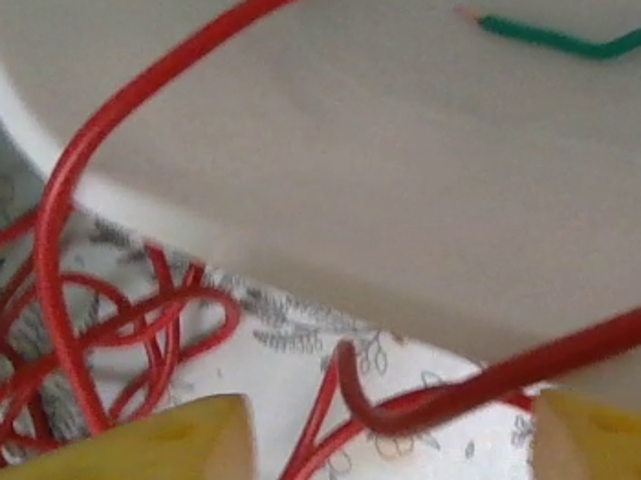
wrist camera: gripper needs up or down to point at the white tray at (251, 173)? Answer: In the picture, up.
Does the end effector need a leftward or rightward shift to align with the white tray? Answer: Should be left.
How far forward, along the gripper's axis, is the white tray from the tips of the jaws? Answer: The white tray is 2.0 cm ahead.
